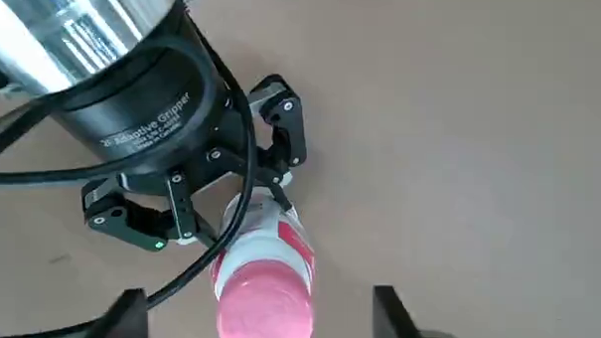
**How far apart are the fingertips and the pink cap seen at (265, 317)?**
1.1 cm

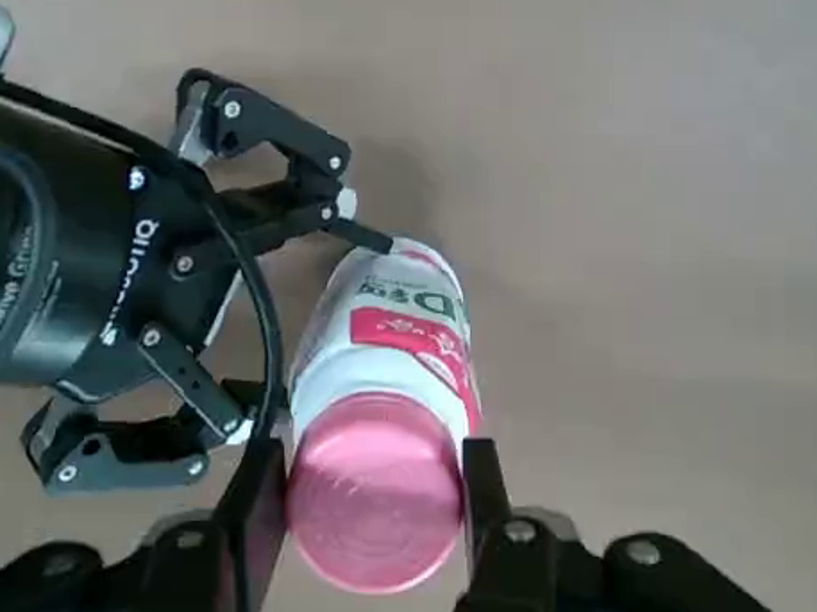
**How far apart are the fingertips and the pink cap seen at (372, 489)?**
0.7 cm

